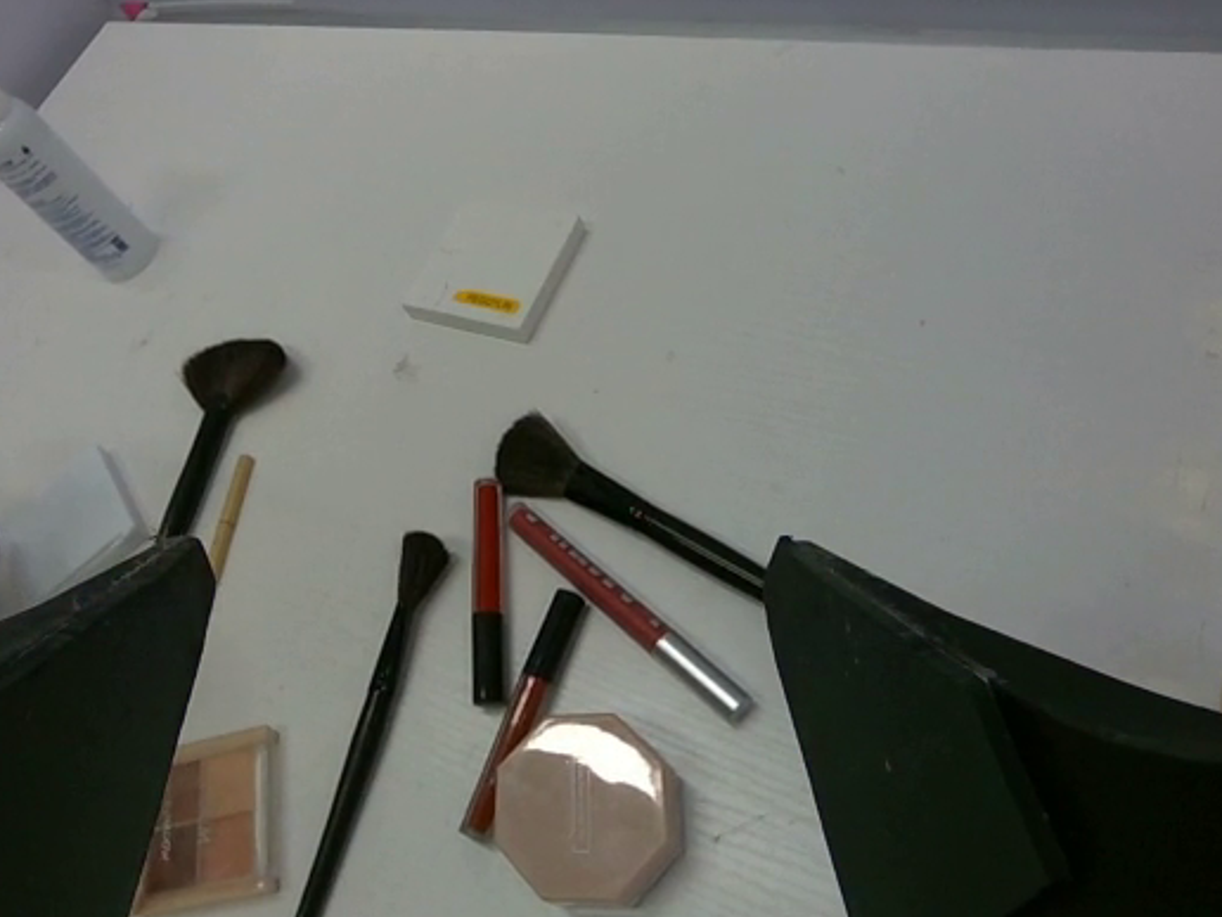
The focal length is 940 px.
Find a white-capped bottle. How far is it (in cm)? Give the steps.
Pixel: (8, 136)
Edges: (22, 196), (69, 149)
Size in pixels = sqrt((69 - 22)^2 + (196 - 149)^2) = 66 px
True size: about 3.9 cm
Distance = focal length * true size / size in pixels = 940 * 3.9 / 66 = 55.5 cm
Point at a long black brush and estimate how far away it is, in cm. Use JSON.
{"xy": [425, 560], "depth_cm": 41.6}
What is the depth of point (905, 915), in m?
0.098
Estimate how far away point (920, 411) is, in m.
0.386
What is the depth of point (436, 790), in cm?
37.6
